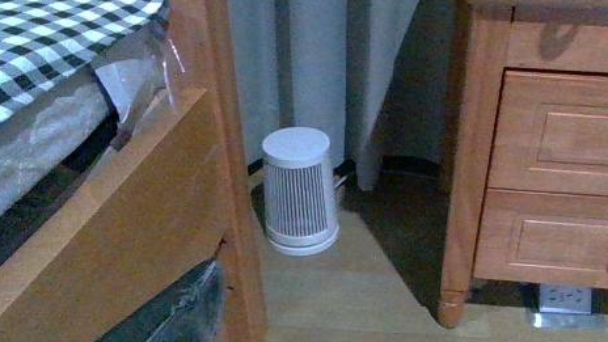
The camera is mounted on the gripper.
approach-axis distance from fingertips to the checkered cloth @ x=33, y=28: 259 mm.
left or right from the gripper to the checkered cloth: Left.
